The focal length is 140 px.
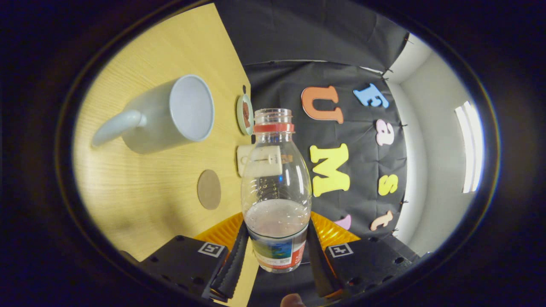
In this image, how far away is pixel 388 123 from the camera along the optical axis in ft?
3.041

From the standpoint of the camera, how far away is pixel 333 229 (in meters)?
0.095

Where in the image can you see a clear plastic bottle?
(276,187)

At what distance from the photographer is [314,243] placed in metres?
0.085

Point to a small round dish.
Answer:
(245, 114)

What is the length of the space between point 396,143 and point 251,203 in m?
1.414

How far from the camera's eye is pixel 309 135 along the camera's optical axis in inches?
33.25

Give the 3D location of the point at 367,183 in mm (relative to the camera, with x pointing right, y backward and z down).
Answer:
(679, -882, 213)

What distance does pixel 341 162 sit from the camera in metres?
0.863

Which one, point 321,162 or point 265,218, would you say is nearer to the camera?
point 265,218

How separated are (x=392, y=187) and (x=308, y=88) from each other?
1198mm

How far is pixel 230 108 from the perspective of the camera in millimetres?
514

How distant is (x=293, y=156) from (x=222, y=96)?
49.3 cm

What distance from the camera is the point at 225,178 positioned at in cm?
38.4

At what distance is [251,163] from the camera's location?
0.101m

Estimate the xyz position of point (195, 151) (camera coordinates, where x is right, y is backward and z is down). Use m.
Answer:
(-0.180, -0.271, -0.020)

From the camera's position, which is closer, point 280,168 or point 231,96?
point 280,168

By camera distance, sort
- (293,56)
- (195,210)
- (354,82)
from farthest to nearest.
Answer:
1. (354,82)
2. (293,56)
3. (195,210)

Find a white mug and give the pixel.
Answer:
(166, 114)

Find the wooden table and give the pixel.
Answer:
(141, 204)

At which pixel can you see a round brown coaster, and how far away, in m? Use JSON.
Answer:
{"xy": [209, 189], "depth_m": 0.293}

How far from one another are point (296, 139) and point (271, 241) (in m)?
0.779
